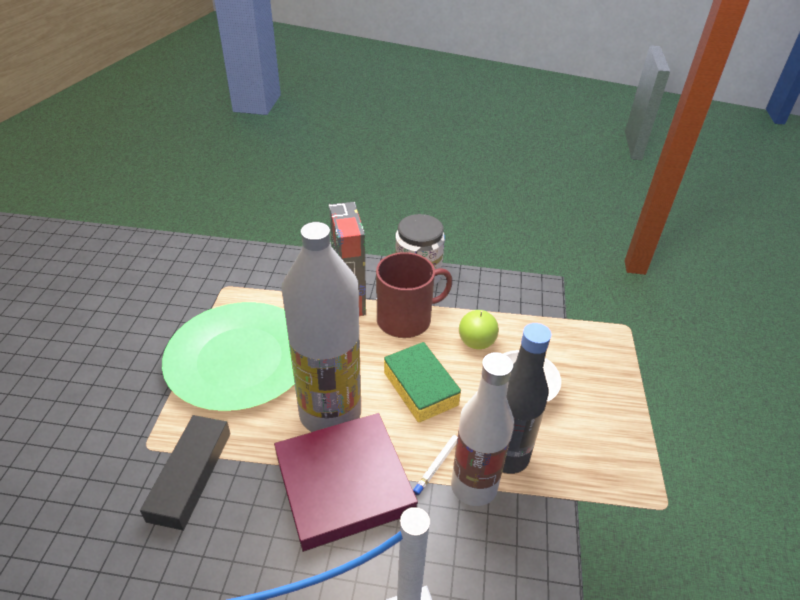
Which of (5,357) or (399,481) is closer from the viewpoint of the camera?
(399,481)

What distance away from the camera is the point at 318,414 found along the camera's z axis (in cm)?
82.0

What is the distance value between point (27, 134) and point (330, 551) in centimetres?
285.3

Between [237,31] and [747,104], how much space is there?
100.54 inches

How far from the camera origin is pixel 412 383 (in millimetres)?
877

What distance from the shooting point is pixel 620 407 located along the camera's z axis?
89.9cm

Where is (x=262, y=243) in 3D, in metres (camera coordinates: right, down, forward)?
(-0.254, -0.104, 1.161)

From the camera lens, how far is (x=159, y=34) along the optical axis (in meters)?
3.706

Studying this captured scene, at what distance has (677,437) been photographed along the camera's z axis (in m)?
1.715

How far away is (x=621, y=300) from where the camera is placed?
2120mm

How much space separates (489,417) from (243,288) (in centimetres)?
55.2

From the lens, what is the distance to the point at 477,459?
28.09 inches

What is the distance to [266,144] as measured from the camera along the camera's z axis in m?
2.835

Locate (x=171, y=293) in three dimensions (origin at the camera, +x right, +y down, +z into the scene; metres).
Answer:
(-0.383, -0.011, 1.055)

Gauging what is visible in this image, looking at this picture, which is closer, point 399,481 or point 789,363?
point 399,481

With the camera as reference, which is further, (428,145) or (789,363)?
(428,145)

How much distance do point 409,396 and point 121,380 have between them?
1.383ft
